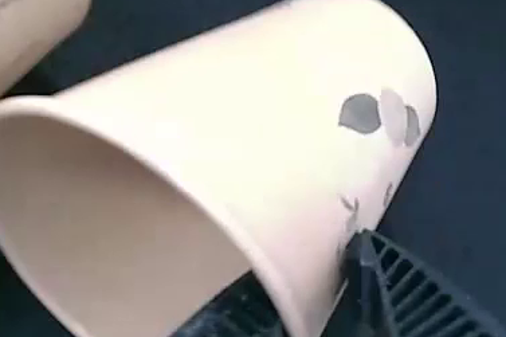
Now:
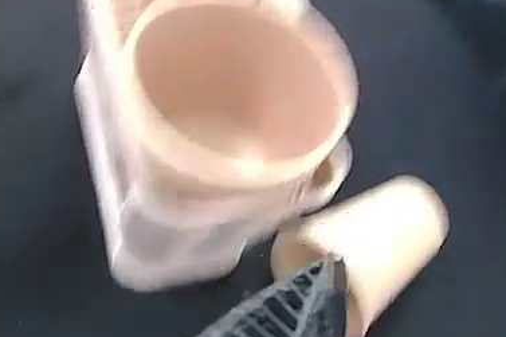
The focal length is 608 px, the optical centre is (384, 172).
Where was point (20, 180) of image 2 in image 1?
out of view
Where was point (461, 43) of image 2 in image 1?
out of view
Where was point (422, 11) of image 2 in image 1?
out of view
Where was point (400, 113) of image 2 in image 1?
out of view
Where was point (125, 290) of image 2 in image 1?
out of view
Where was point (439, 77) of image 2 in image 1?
out of view
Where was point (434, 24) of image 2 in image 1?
out of view
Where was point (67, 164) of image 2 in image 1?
out of view
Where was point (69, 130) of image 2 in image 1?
out of view
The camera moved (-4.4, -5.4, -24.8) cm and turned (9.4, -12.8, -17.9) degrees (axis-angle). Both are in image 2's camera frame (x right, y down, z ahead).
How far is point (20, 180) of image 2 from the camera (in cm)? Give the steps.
Match in image 1: out of view, so can't triangulate
Depth by eye ≈ 32.3 cm
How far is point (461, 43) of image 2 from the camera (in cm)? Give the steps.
Match in image 1: out of view, so can't triangulate
Depth by eye ≈ 48.7 cm
